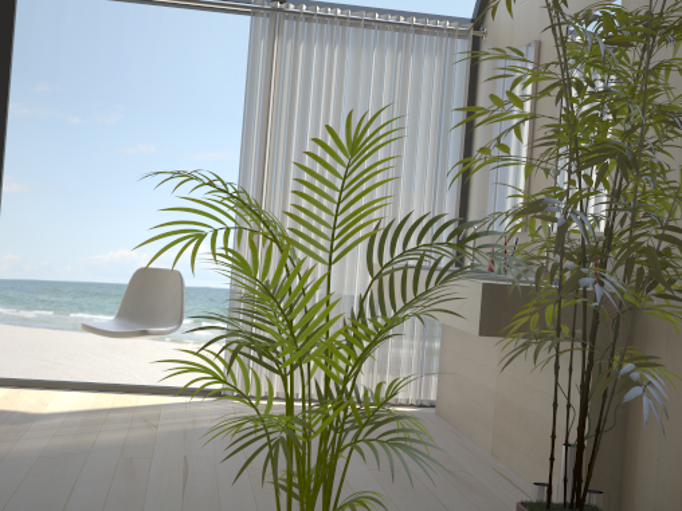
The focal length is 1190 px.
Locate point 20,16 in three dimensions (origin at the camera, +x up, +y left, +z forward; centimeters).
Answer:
(318, 424, 1604)

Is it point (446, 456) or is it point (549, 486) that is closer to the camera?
point (549, 486)

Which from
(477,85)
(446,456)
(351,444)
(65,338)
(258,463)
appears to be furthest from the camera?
(65,338)

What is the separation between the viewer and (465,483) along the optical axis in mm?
4464

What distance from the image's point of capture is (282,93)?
6.25m

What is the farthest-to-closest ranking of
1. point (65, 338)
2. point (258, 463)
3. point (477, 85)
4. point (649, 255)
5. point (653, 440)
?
point (65, 338) → point (477, 85) → point (258, 463) → point (653, 440) → point (649, 255)

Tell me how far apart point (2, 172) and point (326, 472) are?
404cm

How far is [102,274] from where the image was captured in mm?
16387

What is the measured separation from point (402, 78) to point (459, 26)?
43cm

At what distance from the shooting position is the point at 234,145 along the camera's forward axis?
16537 millimetres

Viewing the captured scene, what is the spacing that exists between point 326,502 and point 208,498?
53.8 inches

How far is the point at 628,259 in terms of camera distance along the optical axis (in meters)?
2.67

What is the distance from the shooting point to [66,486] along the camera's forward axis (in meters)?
3.99

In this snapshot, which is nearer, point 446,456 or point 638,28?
point 638,28

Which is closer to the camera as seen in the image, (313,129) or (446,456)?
(446,456)

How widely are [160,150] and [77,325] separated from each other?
2.62 metres

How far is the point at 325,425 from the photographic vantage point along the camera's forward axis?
260 cm

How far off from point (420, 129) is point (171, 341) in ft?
35.0

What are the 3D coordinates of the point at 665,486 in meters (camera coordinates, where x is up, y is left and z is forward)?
(-0.70, -0.99, 3.58)

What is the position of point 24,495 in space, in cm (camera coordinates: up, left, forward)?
(-76, 99, 382)

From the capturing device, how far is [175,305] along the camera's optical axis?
5.94m

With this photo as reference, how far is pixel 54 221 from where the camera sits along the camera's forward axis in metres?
16.2

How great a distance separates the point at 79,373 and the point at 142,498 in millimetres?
12833
